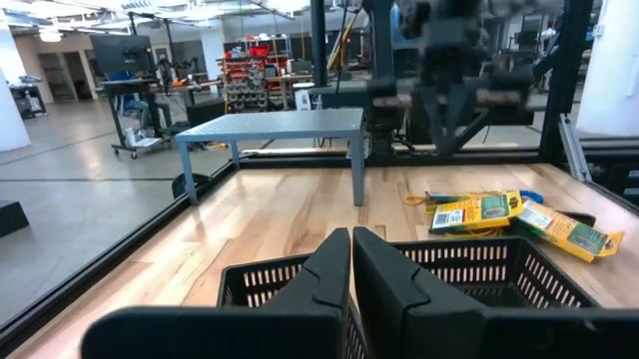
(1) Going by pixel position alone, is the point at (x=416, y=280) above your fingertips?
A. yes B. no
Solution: B.
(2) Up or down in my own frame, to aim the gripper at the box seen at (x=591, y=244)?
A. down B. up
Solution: A.
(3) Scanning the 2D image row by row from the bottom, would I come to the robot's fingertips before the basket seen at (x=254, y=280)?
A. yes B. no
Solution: B.
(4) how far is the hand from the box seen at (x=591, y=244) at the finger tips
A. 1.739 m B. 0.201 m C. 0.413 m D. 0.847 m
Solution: C.
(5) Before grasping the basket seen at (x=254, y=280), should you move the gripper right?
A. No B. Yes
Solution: A.
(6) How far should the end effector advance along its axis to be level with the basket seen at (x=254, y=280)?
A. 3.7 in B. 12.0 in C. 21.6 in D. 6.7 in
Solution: D.
